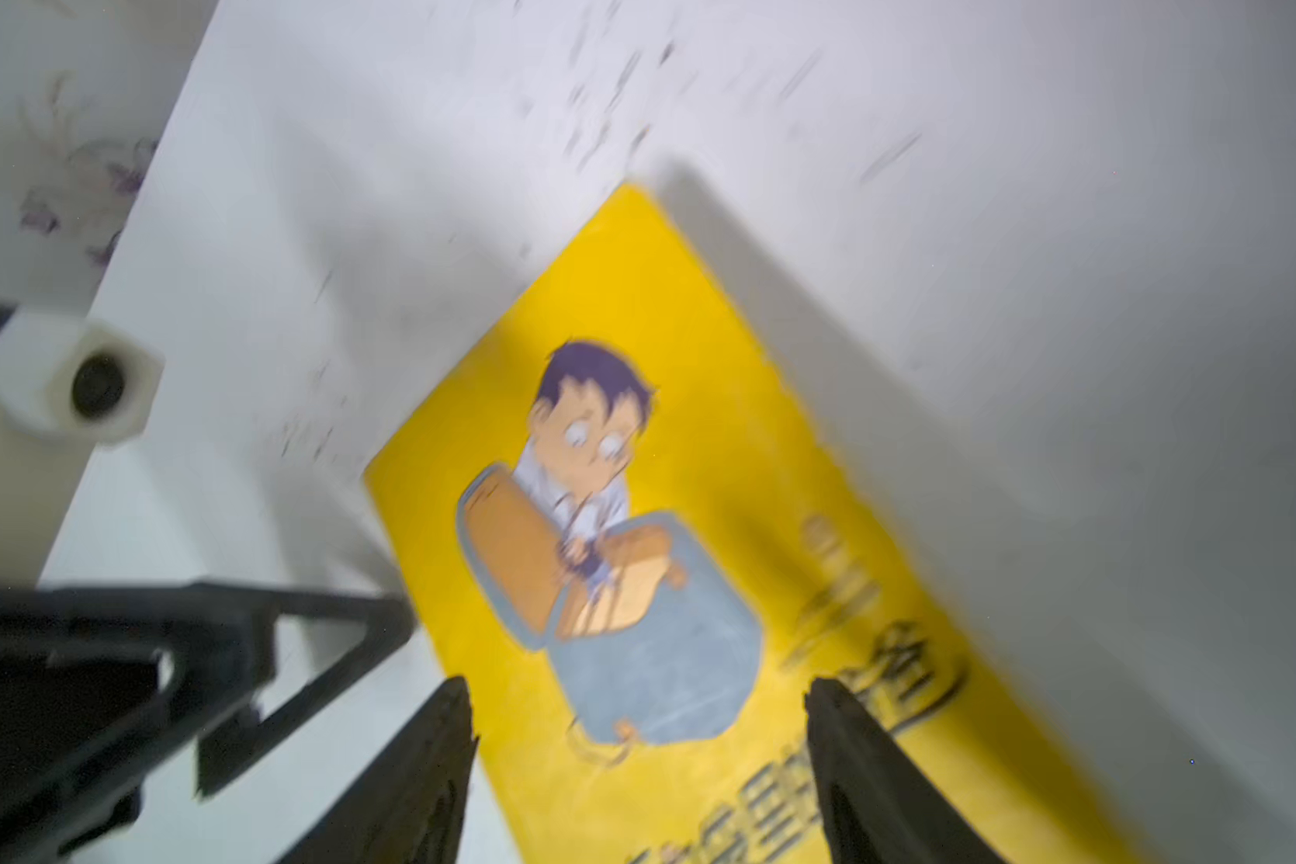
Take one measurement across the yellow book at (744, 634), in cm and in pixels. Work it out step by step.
Real size ~ 13.4 cm
Opposite edges: (505, 812), (885, 531)
Size in pixels = sqrt((885 - 505)**2 + (812 - 531)**2) = 473 px
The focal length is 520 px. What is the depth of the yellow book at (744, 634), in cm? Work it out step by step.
Depth = focal length * real size / size in pixels = 520 * 13.4 / 473 = 14.7 cm
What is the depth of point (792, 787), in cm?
12.4
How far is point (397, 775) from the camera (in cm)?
7.1
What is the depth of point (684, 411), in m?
0.145
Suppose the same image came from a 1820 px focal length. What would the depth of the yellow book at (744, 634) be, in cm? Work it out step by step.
Depth = focal length * real size / size in pixels = 1820 * 13.4 / 473 = 51.6 cm
